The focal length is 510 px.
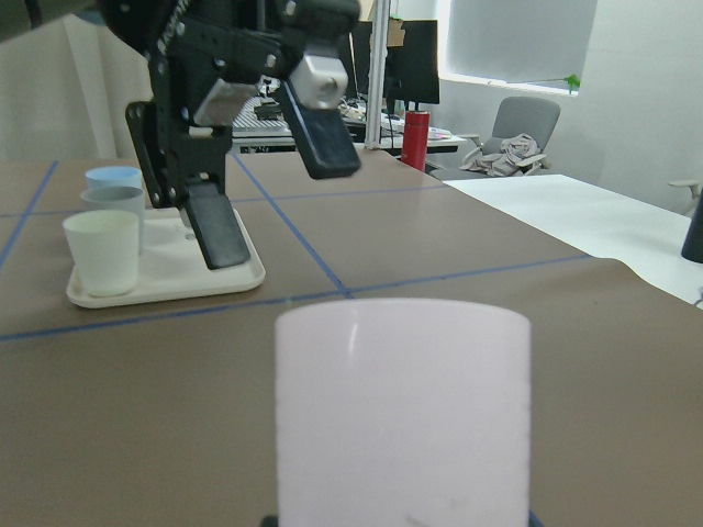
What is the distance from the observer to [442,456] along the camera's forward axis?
0.325 ft

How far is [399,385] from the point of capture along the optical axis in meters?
0.10

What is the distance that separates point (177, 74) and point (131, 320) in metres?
0.26

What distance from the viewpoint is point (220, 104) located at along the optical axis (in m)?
0.31

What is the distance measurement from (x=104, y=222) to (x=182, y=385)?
0.21m

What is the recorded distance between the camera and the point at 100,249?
485 mm

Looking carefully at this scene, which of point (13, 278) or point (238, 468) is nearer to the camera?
point (238, 468)

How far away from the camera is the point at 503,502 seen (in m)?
0.10

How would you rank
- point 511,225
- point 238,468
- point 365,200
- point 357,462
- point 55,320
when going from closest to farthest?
point 357,462, point 238,468, point 55,320, point 511,225, point 365,200

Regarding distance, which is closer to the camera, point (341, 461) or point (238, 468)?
point (341, 461)

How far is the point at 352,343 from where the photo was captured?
0.338 feet

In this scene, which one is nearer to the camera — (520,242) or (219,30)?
(219,30)

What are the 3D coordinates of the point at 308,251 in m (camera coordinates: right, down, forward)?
(-0.057, -0.013, 0.644)

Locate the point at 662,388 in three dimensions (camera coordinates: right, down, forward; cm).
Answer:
(27.7, 11.3, 45.3)

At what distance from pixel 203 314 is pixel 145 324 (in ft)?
0.18

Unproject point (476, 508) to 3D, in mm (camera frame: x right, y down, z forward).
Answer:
(24, 48, 99)

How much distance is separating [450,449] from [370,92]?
1.06 meters

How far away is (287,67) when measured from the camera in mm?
280

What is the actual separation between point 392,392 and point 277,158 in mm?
945

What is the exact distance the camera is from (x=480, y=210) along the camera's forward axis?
2.741ft

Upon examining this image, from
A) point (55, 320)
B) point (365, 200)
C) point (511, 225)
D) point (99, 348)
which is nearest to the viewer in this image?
point (99, 348)

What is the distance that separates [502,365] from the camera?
10.7cm

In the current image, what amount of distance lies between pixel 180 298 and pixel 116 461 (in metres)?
0.21
